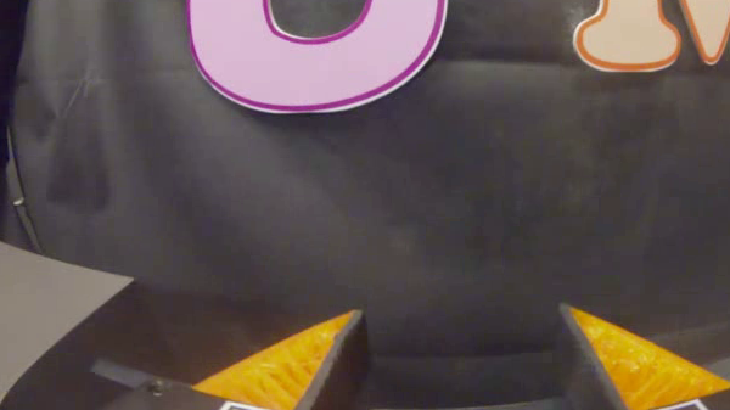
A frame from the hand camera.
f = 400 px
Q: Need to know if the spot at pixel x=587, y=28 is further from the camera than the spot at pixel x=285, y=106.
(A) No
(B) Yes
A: (A) No
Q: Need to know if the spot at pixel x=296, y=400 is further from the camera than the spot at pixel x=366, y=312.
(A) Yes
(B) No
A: (B) No
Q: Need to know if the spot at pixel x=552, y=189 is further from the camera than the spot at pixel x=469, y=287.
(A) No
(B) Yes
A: (A) No
